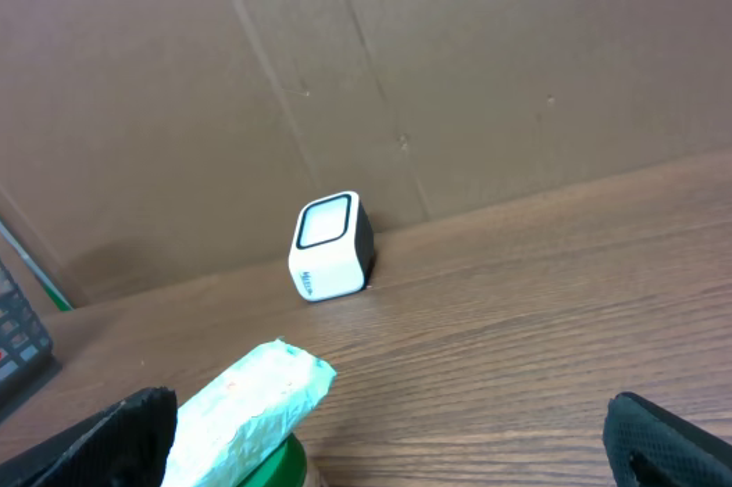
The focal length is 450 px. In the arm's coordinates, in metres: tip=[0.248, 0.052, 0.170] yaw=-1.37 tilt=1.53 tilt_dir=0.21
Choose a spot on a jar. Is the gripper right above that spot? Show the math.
Jar: at (286, 477)
Where the gripper would land: below the picture
Gap right in the picture ≈ -0.099 m
Gap up in the picture ≈ 0.083 m
Picture right, in the arm's axes = (cos(yaw), sin(yaw)) = (cos(-1.37), sin(-1.37)) = (0.199, -0.980)
Picture up, in the arm's axes = (-sin(yaw), cos(yaw)) = (0.980, 0.199)
Move = gap right × picture right + gap up × picture up = -0.099 × (0.199, -0.980) + 0.083 × (0.980, 0.199) = (0.062, 0.114) m
New position = tip + move = (0.248, 0.052) + (0.062, 0.114) = (0.310, 0.166) m
Length of the move = √(0.062² + 0.114²) = 0.130 m
Lined up (within 0.02 m)? 0.130 ≥ 0.02, so no
